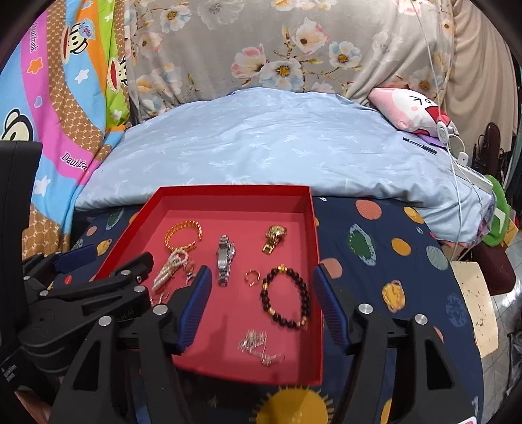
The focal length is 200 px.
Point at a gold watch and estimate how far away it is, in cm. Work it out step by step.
Pixel: (274, 237)
Edge pixels: (265, 253), (281, 225)
Size in pixels = sqrt((281 - 265)**2 + (253 - 225)**2) = 32 px
Real size ~ 4.2 cm
Depth = focal length * real size / size in pixels = 200 * 4.2 / 32 = 26.2 cm
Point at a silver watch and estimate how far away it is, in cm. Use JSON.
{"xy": [225, 257], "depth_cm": 23.3}
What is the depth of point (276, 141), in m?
0.46
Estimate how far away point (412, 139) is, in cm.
55.1
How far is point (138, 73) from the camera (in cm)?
70.7
